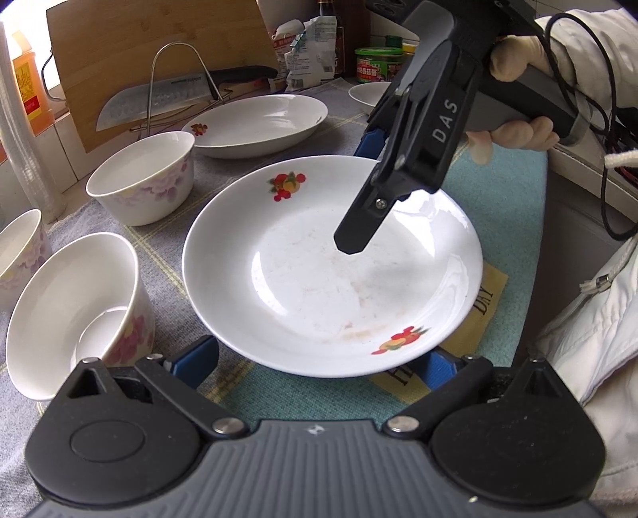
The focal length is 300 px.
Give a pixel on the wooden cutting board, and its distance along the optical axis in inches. (139, 52), 10.8 in
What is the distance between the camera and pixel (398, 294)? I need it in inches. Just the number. 6.7
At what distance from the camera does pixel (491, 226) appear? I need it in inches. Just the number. 8.8
